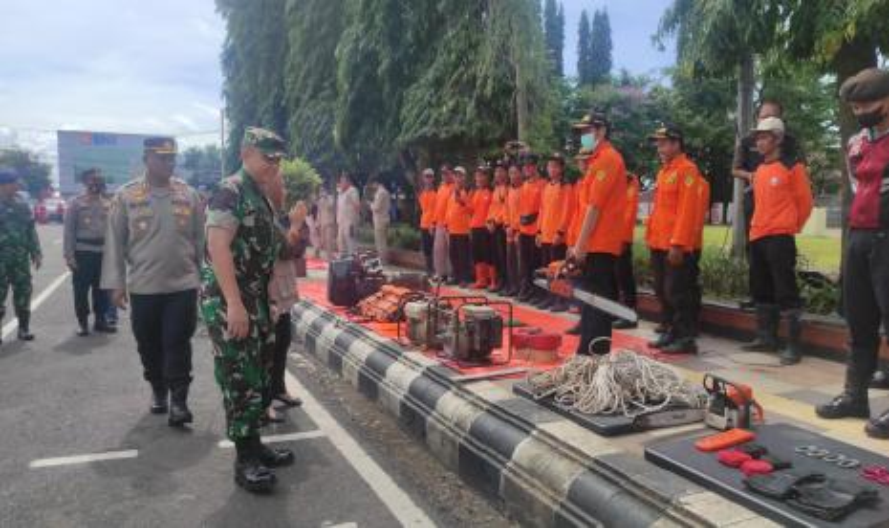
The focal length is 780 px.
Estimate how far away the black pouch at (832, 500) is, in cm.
294.9
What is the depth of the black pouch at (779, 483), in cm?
310.5
